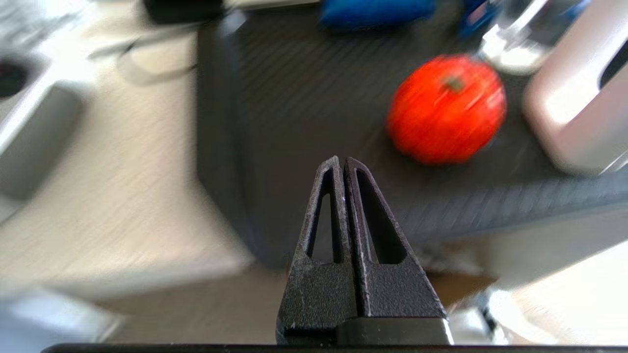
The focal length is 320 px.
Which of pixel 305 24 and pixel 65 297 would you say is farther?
pixel 305 24

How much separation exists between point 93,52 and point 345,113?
27.0 centimetres

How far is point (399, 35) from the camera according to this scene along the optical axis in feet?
1.113

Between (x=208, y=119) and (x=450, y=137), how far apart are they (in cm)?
18.3

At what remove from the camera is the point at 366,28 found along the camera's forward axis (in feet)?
1.126

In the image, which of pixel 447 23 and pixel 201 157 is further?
pixel 447 23

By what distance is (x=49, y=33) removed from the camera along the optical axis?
327 millimetres

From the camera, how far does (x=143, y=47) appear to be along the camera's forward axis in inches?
13.05

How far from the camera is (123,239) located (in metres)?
0.221

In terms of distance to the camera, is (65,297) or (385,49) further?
(385,49)

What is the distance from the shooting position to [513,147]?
0.845ft

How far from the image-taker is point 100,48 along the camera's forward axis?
1.076ft

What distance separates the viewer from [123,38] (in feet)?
1.108

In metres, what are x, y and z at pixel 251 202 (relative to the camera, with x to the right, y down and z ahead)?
(-0.047, 0.017, 0.232)

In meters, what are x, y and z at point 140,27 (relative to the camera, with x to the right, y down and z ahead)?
(-0.195, -0.168, 0.349)

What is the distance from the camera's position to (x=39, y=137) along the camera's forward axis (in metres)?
0.231

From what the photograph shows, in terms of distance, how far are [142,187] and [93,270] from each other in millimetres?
65

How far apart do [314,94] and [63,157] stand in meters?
0.216

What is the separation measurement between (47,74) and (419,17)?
334 mm

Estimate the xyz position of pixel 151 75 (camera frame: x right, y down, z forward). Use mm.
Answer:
(-161, -101, 308)

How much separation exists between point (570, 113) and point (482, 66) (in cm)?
9.8
